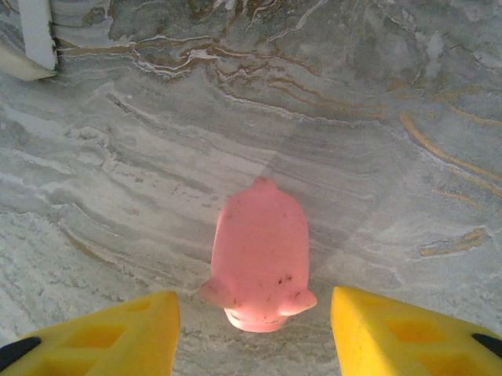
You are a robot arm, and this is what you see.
- the pink pig toy at (259, 281) actual length: 2 inches.
- width of the pink pig toy at (259, 281): 1 inch.
